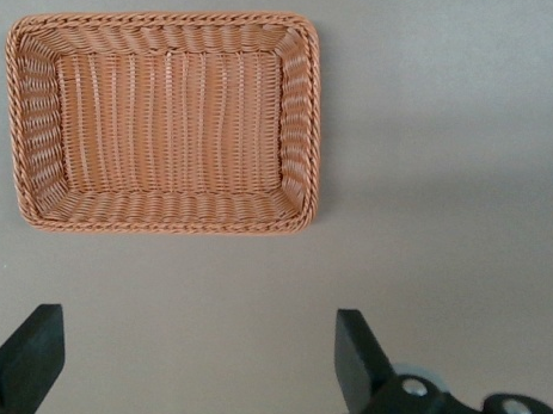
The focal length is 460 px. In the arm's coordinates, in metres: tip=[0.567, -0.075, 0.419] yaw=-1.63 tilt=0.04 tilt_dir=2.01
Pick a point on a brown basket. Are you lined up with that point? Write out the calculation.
Brown basket: at (165, 20)
Spot straight below the gripper: (232, 173)
Gap right in the picture ≈ -0.068 m
Gap up in the picture ≈ 0.176 m
Picture right, in the arm's axes = (cos(yaw), sin(yaw)) = (cos(-1.63), sin(-1.63)) = (-0.059, -0.998)
Picture up, in the arm's axes = (-sin(yaw), cos(yaw)) = (0.998, -0.059)
Move = gap right × picture right + gap up × picture up = -0.068 × (-0.059, -0.998) + 0.176 × (0.998, -0.059) = (0.180, 0.057) m
New position = tip + move = (0.567, -0.075) + (0.180, 0.057) = (0.747, -0.018) m
Length of the move = √(0.180² + 0.057²) = 0.189 m
Lined up (within 0.02 m)? 0.189 ≥ 0.02, so no
